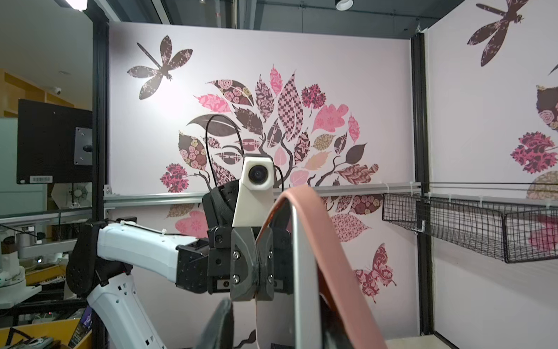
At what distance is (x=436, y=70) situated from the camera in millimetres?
791

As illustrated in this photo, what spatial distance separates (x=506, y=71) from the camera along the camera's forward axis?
1.963ft

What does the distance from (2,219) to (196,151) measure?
0.500 meters

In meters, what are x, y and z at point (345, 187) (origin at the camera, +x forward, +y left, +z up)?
(0.799, -0.221, -0.039)

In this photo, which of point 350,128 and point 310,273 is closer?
point 310,273

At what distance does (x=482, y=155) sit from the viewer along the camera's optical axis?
2.152ft

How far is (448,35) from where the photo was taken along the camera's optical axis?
29.44 inches

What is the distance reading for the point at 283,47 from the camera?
2.620 feet

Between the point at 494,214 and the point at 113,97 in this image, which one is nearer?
the point at 494,214

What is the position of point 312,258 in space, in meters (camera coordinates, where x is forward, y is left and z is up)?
(0.075, -0.010, -0.025)

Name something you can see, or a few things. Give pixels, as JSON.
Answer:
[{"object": "case", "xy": [336, 264]}]

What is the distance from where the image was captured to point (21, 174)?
2.132 ft

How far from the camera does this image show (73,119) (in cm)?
73.4

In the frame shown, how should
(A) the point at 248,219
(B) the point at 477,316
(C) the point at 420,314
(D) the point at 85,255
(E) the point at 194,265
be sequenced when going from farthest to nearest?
1. (C) the point at 420,314
2. (B) the point at 477,316
3. (D) the point at 85,255
4. (E) the point at 194,265
5. (A) the point at 248,219

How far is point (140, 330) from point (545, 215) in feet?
2.724

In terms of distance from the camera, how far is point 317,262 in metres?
0.074

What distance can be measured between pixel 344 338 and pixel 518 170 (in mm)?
748

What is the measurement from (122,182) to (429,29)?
109.2 cm
